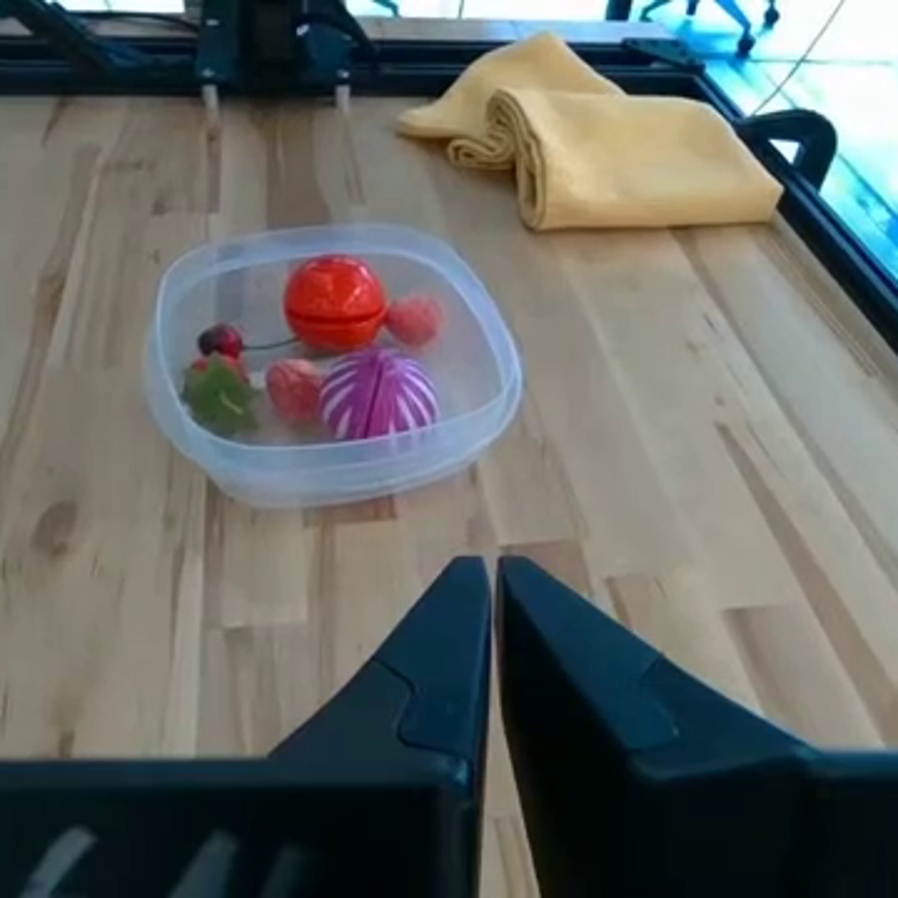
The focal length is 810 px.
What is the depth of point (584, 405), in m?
0.44
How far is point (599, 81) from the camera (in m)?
0.65
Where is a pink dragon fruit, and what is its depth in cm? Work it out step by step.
Location: (375, 397)
Opposite edges: (319, 400), (433, 384)
Size in the image = √((433 − 319)² + (400 − 384)²) = 115 px
True size ≈ 5.5 cm
Distance = focal length × true size / size in the image = 810 × 5.5 / 115 = 38.7 cm
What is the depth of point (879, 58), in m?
3.46
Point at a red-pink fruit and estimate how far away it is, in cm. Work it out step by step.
Location: (293, 372)
Opposite edges: (295, 360), (295, 422)
Size in the image = 422 − 360 = 62 px
True size ≈ 3.1 cm
Distance = focal length × true size / size in the image = 810 × 3.1 / 62 = 40.5 cm
